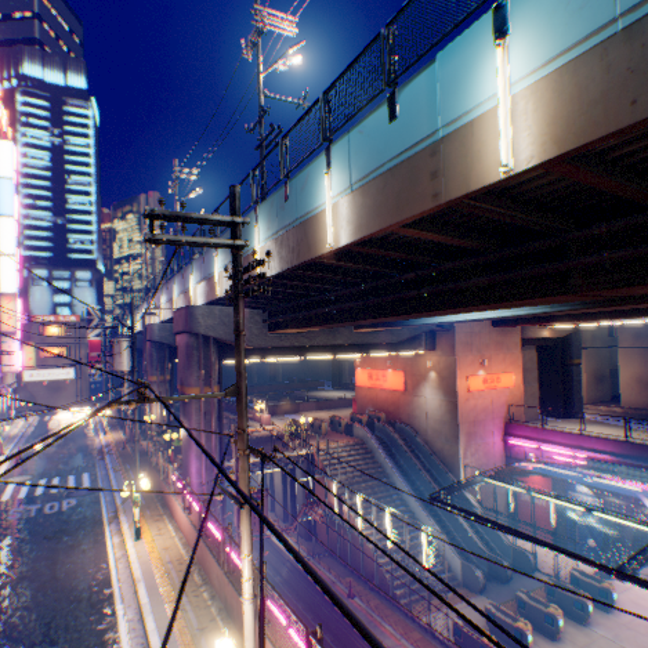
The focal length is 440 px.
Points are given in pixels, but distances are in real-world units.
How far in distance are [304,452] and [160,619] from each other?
724 inches

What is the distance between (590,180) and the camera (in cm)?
681

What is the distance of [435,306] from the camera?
12.8 meters

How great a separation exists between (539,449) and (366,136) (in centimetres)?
2638

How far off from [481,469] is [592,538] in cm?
688

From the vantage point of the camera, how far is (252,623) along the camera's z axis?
7.86 m

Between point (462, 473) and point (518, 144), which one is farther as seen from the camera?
point (462, 473)

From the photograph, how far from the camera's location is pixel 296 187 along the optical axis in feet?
41.6

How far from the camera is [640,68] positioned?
5.18m

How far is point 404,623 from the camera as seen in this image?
20.2 m

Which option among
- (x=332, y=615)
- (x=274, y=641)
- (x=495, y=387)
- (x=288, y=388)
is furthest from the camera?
(x=288, y=388)

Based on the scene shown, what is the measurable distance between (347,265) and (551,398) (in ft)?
106

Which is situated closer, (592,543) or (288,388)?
(592,543)

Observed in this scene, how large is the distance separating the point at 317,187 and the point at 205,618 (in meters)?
11.6

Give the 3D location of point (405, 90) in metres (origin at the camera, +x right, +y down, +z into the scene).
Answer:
(1.51, -4.38, 8.58)

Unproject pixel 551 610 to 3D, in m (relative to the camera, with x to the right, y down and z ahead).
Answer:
(9.76, 12.32, 19.03)

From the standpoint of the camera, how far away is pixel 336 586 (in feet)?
77.0

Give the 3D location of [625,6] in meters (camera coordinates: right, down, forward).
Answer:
(3.38, -3.57, 5.29)

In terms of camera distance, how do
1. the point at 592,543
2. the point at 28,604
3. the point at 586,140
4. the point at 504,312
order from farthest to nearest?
the point at 592,543 → the point at 504,312 → the point at 28,604 → the point at 586,140

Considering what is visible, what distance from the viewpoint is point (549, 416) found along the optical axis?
38390mm

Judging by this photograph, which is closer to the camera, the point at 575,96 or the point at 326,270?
the point at 575,96

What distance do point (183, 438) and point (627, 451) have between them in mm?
24364

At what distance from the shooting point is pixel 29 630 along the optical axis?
431 inches
